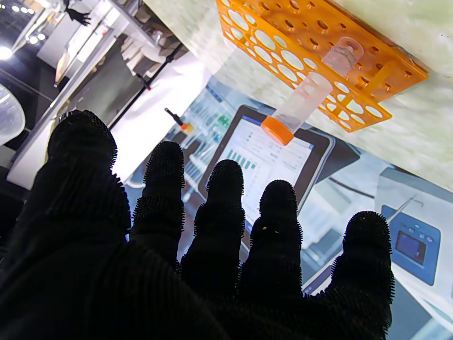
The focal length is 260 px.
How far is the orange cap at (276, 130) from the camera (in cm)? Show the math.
Real span ≈ 3.3 cm
Edges: (263, 120), (290, 141)
Span in the image = √((290 − 263)² + (141 − 120)²) = 34 px
Distance = focal length × real span / span in the image = 260 × 3.3 / 34 = 25.2 cm
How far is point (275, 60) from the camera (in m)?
0.30
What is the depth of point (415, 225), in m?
0.52
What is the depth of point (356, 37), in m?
0.25
